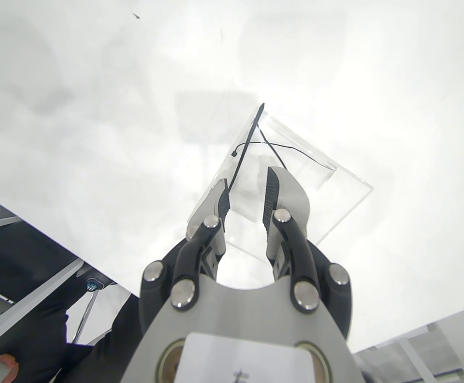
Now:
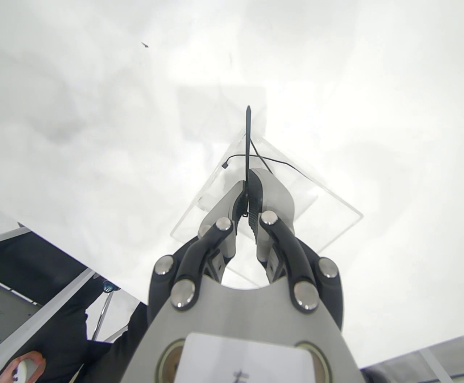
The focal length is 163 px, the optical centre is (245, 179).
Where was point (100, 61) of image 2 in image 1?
[90, 31]
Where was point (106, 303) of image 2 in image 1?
[89, 304]
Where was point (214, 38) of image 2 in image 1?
[207, 13]
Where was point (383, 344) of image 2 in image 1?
[368, 331]
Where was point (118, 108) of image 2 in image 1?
[107, 81]
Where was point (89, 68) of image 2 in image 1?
[79, 38]
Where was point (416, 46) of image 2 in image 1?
[397, 31]
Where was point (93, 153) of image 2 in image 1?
[78, 128]
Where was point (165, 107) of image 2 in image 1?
[156, 81]
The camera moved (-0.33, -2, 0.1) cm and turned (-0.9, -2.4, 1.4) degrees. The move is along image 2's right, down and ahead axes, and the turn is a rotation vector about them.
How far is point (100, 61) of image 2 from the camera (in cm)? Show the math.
In image 1: (90, 31)
Lens distortion: small
With the camera's turn undone = (90, 31) rotated by (0.9, 2.4, -1.4) degrees = (97, 36)
Disparity in y = 36 − 61 = -25 px
Pixels from centre = 36 − 179 = -143 px
Depth = (focal length × move down − pixels from centre × move ahead) / disparity = (163 × (-2) − (-143) × 0.1) / (-25) = (-326 − (-14.3)) / (-25) = -311.7 / (-25) = 12.5 cm
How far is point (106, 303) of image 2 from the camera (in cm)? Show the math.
In image 1: (89, 304)
Lens distortion: small
With the camera's turn undone = (89, 304) rotated by (0.9, 2.4, -1.4) degrees = (106, 299)
Disparity in y = 299 − 303 = -4 px, too small to triangulate
Depth by eye ≈ 113.1 cm
